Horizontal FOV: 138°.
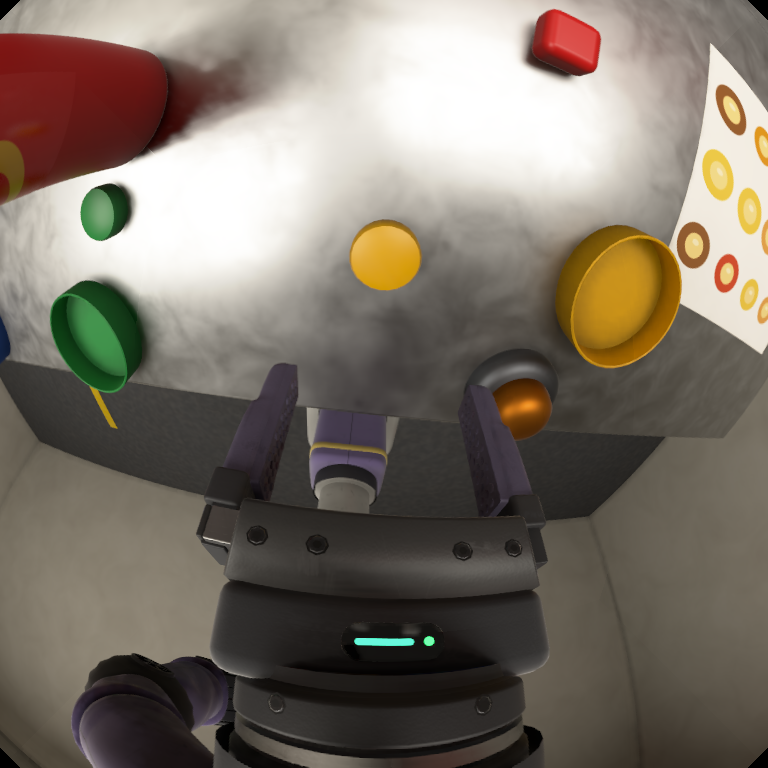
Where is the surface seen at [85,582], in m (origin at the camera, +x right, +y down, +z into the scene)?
(-2.301, 1.530, 1.323)

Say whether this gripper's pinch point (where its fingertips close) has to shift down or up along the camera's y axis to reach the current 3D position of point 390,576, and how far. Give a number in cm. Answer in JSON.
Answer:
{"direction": "down", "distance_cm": 3.6}

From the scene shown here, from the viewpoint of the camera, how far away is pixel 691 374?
1.107 ft

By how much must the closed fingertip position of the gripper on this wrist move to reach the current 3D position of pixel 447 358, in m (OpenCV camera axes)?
(0.068, -0.029, 0.200)

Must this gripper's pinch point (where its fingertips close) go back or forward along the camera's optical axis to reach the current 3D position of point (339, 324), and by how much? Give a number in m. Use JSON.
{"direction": "forward", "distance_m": 0.175}

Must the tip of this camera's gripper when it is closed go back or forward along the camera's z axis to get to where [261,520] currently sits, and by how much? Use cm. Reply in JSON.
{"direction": "back", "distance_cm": 6.9}

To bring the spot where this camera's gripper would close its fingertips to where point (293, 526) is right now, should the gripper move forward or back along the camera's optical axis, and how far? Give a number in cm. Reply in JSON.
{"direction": "back", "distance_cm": 6.9}

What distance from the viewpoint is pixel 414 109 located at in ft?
0.589

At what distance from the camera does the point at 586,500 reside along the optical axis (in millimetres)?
2312

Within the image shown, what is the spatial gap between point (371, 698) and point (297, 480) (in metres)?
2.138

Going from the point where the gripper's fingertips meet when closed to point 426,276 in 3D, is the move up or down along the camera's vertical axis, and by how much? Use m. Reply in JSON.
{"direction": "up", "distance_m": 0.099}

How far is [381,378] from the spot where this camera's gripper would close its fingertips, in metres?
0.218

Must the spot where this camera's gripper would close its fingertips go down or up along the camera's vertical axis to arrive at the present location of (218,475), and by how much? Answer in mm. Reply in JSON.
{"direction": "down", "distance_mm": 22}

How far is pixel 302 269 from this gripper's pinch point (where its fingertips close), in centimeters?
18.8

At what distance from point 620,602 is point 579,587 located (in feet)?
1.542

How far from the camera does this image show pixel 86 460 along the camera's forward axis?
6.932ft

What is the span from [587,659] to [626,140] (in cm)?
302.4

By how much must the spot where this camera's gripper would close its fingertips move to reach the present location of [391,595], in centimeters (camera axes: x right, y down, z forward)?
(0.2, 3.9, -7.7)

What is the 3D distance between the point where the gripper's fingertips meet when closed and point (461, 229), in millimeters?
188

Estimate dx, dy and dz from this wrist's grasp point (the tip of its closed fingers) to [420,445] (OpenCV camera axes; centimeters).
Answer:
(20.5, 34.1, 162.0)
